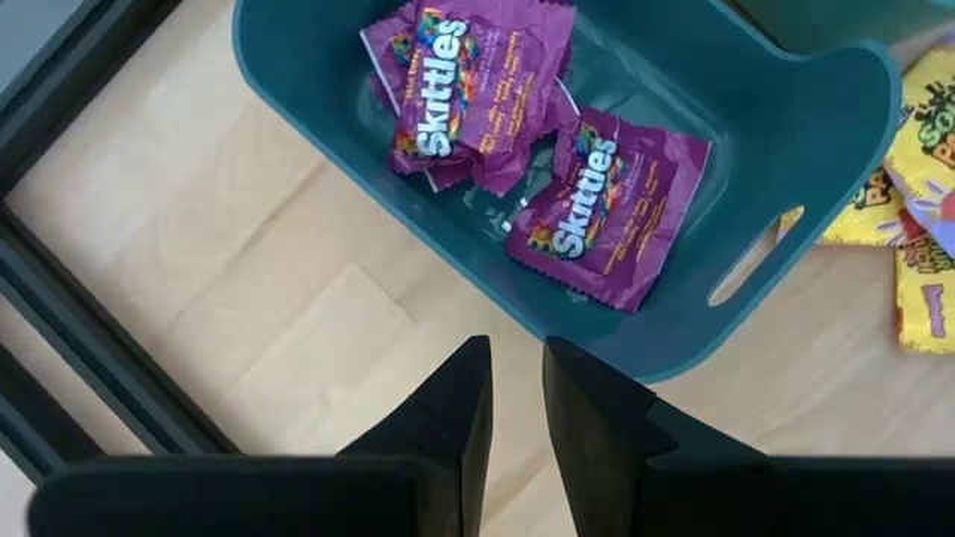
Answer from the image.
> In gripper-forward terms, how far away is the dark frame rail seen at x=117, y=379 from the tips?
101 mm
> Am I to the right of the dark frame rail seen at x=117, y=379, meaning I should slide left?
Yes
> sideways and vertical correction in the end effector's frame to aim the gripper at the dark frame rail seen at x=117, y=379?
Left by 185 mm and down by 71 mm
